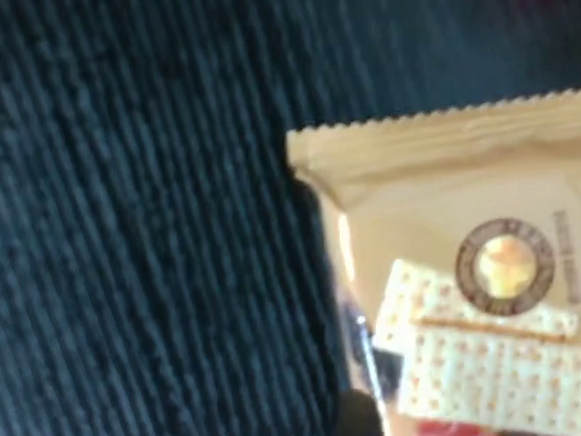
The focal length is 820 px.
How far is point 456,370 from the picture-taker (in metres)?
0.154

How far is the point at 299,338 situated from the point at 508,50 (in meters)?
0.079

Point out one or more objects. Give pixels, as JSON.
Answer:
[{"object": "brown cracker snack packet", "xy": [483, 338]}]

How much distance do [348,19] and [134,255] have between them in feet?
0.227

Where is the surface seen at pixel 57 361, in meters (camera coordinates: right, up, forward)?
(-0.047, -0.029, 0.165)

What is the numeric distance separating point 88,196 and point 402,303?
0.067m

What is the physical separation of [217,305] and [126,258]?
0.021m

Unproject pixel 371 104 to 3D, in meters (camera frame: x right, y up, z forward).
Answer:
(0.018, 0.025, 0.179)

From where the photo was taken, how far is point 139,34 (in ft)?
0.563

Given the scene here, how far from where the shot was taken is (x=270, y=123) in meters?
0.173

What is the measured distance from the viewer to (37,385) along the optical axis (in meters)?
0.163

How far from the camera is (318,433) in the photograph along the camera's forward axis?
16.8 cm

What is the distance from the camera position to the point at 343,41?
17.9 cm

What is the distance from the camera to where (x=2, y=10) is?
0.557ft

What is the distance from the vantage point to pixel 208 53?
0.173 metres
